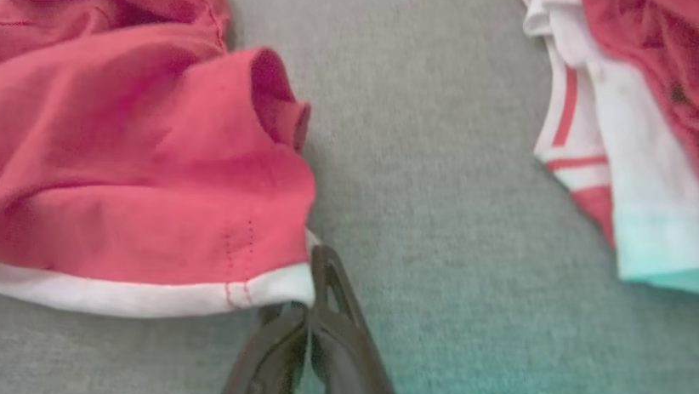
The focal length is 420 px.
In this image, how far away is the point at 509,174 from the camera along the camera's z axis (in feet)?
0.448

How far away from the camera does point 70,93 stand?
0.404ft

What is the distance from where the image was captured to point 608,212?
119 mm

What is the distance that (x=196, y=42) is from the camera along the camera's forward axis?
0.164 m

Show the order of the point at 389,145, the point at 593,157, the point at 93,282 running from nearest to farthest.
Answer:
the point at 93,282 < the point at 593,157 < the point at 389,145

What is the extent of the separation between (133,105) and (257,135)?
55 millimetres

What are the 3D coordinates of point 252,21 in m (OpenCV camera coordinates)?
(-0.052, -0.094, 0.227)

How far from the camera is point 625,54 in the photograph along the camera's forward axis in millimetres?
138

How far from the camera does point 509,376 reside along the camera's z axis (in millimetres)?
102

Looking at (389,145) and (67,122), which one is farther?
(389,145)

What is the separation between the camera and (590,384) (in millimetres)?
99

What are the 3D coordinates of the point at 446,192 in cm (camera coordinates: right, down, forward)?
(3.0, -0.1, 13.5)

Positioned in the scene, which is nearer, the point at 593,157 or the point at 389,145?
the point at 593,157

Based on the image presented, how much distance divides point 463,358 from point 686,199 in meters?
0.064

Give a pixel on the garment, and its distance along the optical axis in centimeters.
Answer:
[83, 159], 12.1 centimeters

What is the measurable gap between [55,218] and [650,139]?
163mm

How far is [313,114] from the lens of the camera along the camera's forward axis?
167 mm

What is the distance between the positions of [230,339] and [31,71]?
108mm
